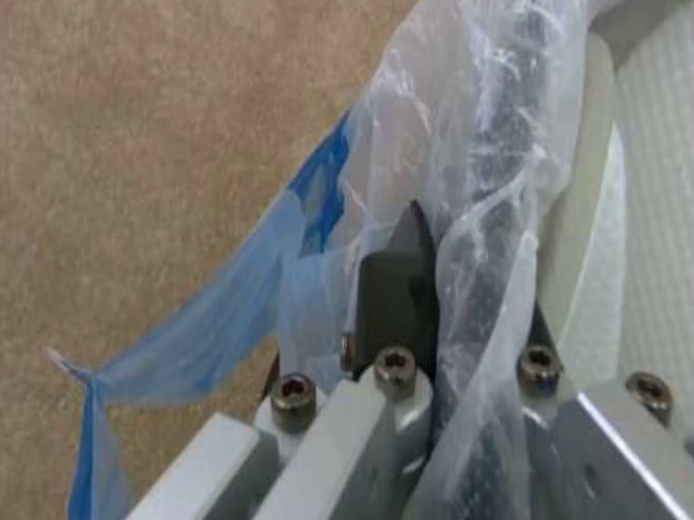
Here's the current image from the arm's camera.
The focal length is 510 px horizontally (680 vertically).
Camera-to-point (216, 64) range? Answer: 458 millimeters
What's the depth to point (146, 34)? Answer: 454 millimeters
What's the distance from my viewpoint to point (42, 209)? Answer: 379 millimeters
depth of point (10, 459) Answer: 321 millimeters
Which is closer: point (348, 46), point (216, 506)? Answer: point (216, 506)
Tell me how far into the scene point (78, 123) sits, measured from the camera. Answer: 409 millimeters
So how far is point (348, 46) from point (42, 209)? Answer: 288 millimeters
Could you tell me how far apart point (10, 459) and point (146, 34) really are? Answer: 273 millimeters
